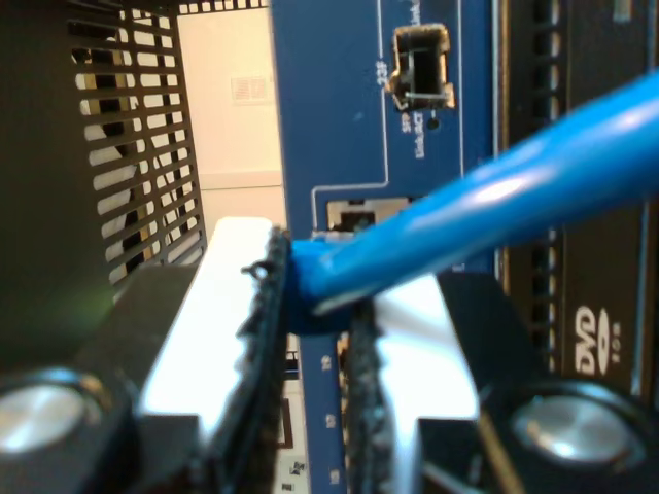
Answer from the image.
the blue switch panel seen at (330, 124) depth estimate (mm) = 130
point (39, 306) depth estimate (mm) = 315
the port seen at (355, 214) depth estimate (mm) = 135
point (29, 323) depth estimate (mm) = 308
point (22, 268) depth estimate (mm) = 302
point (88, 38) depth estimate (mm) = 360
